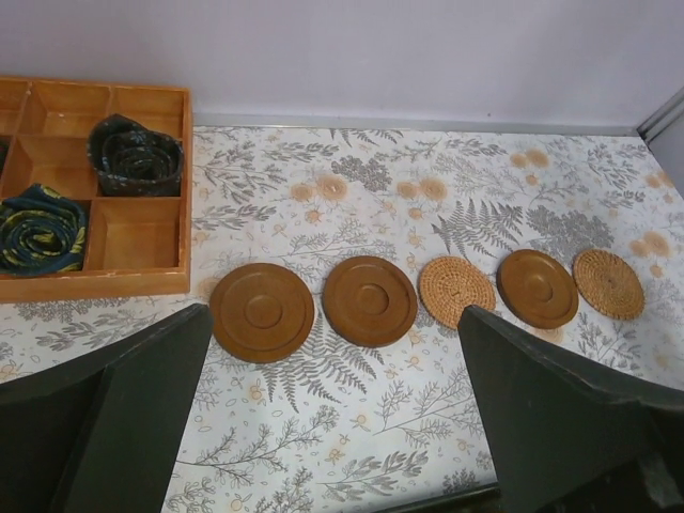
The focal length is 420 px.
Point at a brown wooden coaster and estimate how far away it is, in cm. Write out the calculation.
Pixel: (535, 285)
Edge pixels: (506, 257), (569, 320)
Size in the image = sqrt((569 - 506)**2 + (320 - 257)**2) = 89 px
True size ~ 10.8 cm
Distance from the camera = focal length * true size / size in the image = 420 * 10.8 / 89 = 51.0 cm
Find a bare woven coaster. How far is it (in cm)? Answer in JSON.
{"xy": [452, 285], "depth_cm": 50.5}
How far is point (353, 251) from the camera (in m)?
0.506
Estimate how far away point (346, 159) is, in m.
0.578
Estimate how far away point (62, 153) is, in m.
0.456
